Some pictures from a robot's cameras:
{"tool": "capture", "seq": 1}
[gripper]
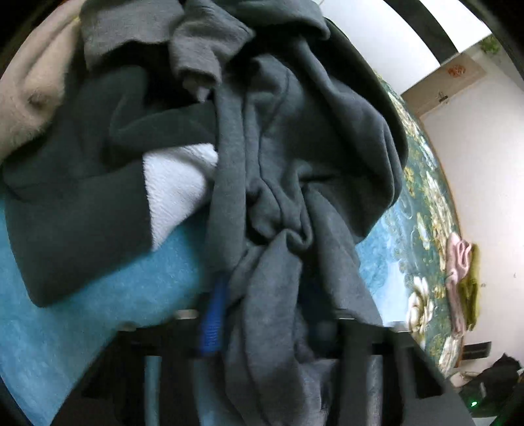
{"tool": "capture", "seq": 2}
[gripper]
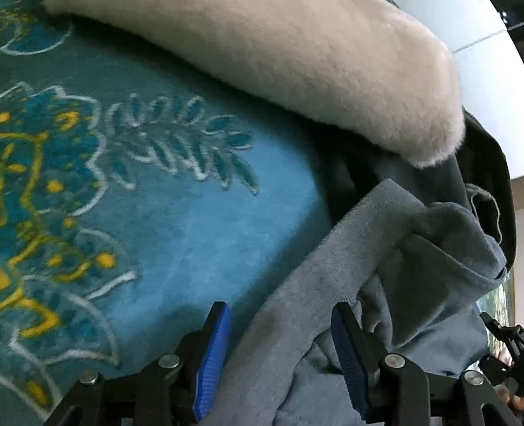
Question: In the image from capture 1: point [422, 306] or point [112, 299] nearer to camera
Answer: point [112, 299]

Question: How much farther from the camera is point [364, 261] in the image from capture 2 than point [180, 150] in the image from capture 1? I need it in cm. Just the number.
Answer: 5.1

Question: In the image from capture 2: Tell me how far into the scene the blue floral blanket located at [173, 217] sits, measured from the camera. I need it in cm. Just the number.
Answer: 13.5

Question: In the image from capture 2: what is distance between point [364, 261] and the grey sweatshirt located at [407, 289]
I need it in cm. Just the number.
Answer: 3.6

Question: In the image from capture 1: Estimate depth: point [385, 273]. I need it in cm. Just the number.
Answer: 24.4

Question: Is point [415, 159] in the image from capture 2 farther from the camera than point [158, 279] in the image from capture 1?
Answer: yes

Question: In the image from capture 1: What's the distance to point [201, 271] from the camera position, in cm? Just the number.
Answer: 14.4

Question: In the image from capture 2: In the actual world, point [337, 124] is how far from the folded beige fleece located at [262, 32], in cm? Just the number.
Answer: 8.3

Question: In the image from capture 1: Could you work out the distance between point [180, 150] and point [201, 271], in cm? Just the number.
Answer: 8.7

